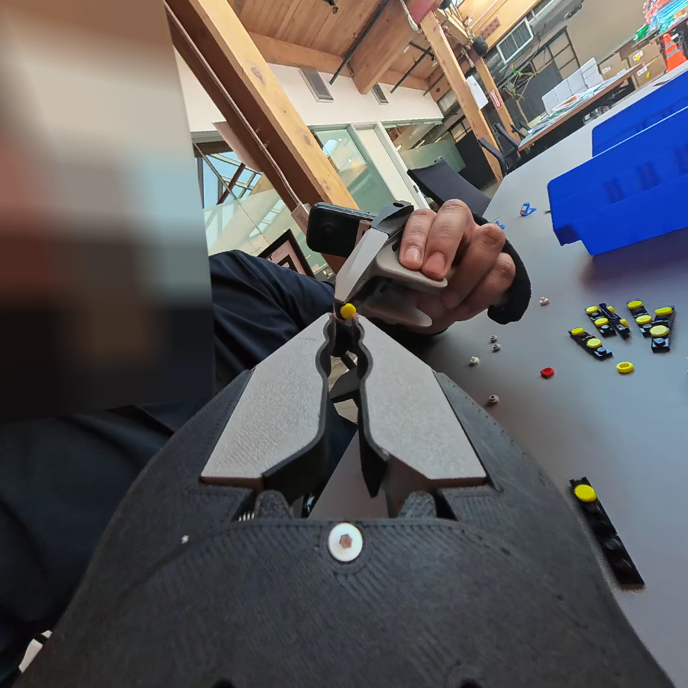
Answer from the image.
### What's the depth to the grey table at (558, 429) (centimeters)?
I'd say 18.6 cm.

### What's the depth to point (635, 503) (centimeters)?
I'd say 13.4 cm.

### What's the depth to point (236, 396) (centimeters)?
I'd say 8.5 cm.

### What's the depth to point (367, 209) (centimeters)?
I'd say 454.3 cm.

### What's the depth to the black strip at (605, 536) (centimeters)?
I'd say 13.0 cm.

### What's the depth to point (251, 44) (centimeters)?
I'd say 101.9 cm.

